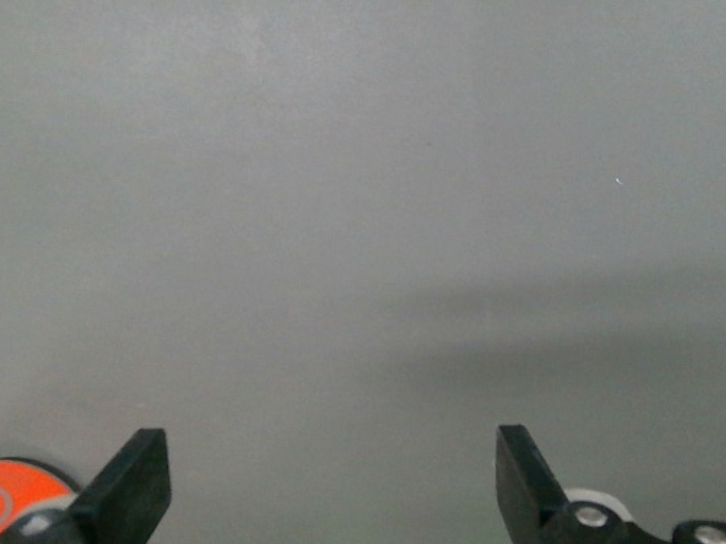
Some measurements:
Could you tell me how far apart the surface at (186,472) and the surface at (61,145) really are? [inches] No need to be exact. Tell me briefly.
Answer: Approximately 15 in.
Compute the depth of the surface at (41,460) in camera coordinates. [inches] No need to be exact. Tell me briefly.
Answer: 25 in, roughly.
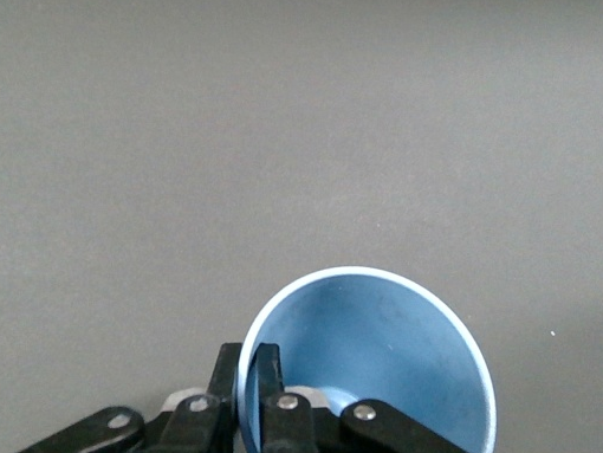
Could you tell me how far apart the surface at (382,198) and the surface at (177,424) really are? [inches] No need to be exact. Tell me briefly.
Answer: Approximately 9 in.
Compute the depth of the surface at (382,198) in camera coordinates. [inches] No need to be exact. Tell me briefly.
Answer: 12 in, roughly.
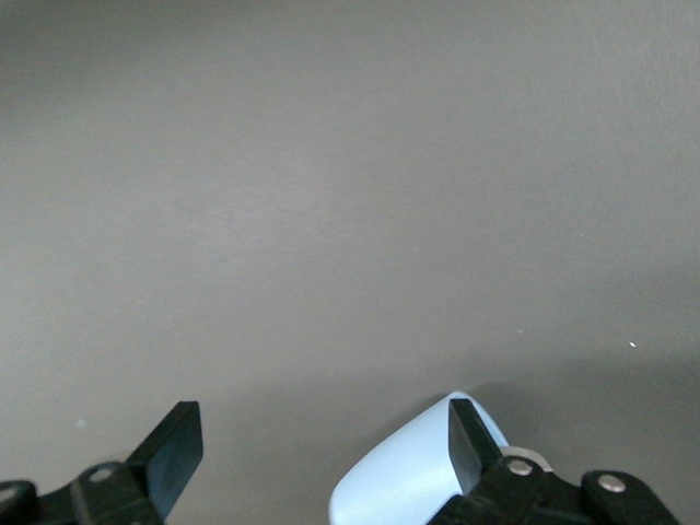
Could you tell me how far apart the surface at (81,300) and the surface at (136,26) really are? [inches] No need to be exact. Tell me briefly.
Answer: Approximately 9 in.
Compute the depth of the surface at (12,347) in camera coordinates. [inches] No need to be exact. Tell me briefly.
Answer: 16 in, roughly.
